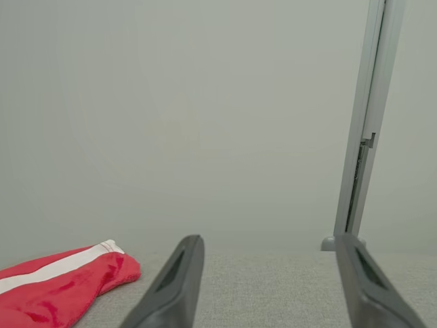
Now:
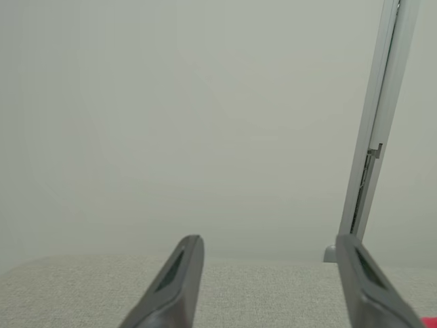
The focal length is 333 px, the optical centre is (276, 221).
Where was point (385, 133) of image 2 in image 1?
[378, 123]
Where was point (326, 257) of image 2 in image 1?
[323, 247]
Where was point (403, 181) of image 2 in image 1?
[397, 170]
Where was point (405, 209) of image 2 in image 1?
[400, 198]
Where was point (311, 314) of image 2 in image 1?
[304, 298]
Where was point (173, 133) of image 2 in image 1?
[166, 129]
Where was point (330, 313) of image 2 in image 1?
[322, 297]
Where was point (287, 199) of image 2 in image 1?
[282, 192]
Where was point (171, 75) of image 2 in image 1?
[161, 70]
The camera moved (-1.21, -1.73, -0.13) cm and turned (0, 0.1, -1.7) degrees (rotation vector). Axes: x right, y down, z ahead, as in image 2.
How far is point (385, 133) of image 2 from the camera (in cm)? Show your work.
Same point in image 1: (378, 123)
Lens distortion: small
Without the rotation = (378, 123) rotated by (0, -0.1, 1.7) degrees = (380, 126)
Shift in y = 126 − 133 = -7 px, too small to triangulate
Depth by eye ≈ 75.9 cm
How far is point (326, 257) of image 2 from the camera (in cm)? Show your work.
Same point in image 1: (323, 247)
Lens distortion: small
Without the rotation = (323, 247) rotated by (0, -0.1, 1.7) degrees = (322, 248)
Shift in y = 248 − 257 = -9 px, too small to triangulate
Depth by eye ≈ 87.4 cm
